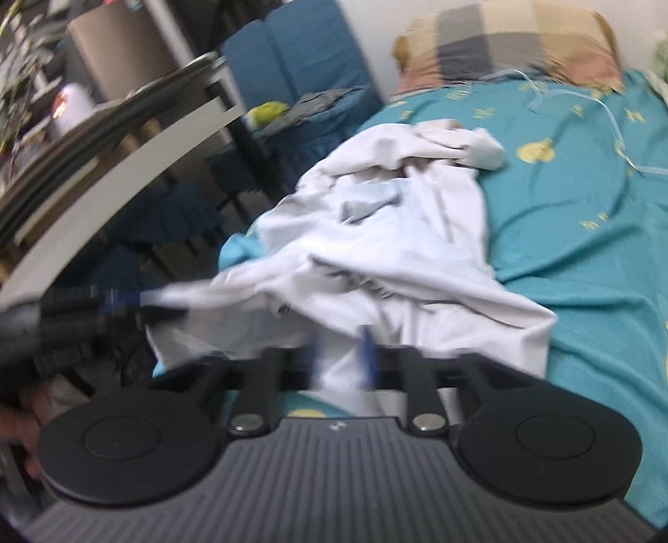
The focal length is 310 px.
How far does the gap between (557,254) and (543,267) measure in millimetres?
20

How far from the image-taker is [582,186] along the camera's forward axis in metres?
0.285

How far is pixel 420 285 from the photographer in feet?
0.586

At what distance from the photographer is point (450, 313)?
17.5 centimetres

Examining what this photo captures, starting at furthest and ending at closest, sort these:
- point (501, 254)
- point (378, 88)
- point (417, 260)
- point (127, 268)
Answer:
point (378, 88), point (127, 268), point (501, 254), point (417, 260)

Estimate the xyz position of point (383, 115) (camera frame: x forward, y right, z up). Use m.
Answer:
(0.689, 0.104, 0.345)

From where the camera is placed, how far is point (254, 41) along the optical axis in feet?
3.883

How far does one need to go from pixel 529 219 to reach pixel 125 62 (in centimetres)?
209.6

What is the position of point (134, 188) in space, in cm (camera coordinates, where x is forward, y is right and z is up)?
(59.6, -48.1, 16.4)

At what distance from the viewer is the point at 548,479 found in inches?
1.34

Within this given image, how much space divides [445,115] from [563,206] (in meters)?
0.394

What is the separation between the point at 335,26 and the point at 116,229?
1.235 meters

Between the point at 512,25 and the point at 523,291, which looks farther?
the point at 512,25

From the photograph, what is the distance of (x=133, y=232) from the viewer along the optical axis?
3.289ft

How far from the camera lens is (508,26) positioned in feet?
2.033

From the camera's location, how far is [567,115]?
41.1 cm

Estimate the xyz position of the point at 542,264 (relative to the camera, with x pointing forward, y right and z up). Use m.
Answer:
(0.228, 0.175, -0.004)

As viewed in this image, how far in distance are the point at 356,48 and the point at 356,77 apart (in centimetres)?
13.7

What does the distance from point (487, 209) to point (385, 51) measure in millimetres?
1129

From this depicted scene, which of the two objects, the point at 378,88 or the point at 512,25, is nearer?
the point at 512,25

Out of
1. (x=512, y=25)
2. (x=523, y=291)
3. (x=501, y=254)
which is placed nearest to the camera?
(x=523, y=291)

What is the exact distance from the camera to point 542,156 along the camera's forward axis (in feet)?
1.151

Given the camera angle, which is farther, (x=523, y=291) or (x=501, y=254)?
(x=501, y=254)
